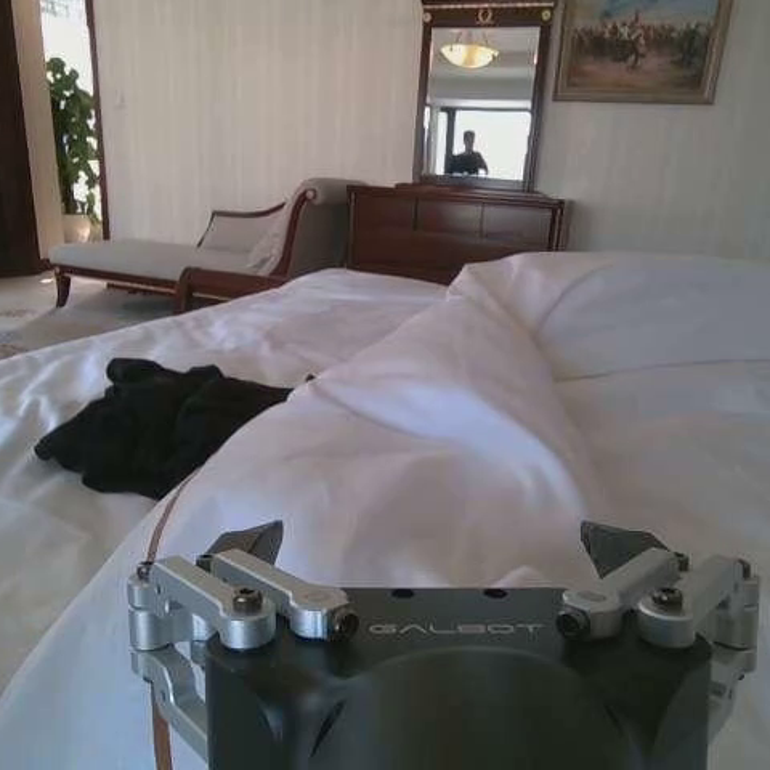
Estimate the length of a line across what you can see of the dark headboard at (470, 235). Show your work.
True size ≈ 115.2 cm
Edges: (349, 229), (564, 241)
Size in the image = √((564 − 349)² + (241 − 229)²) = 215 px
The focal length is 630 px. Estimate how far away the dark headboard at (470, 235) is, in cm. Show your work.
Distance from the camera = focal length × true size / size in the image = 630 × 115.2 / 215 = 337.6 cm
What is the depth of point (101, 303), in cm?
411.9
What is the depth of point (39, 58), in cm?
463.8
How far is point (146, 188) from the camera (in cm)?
438.2
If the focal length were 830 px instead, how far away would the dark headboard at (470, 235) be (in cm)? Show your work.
Distance from the camera = focal length × true size / size in the image = 830 × 115.2 / 215 = 444.7 cm
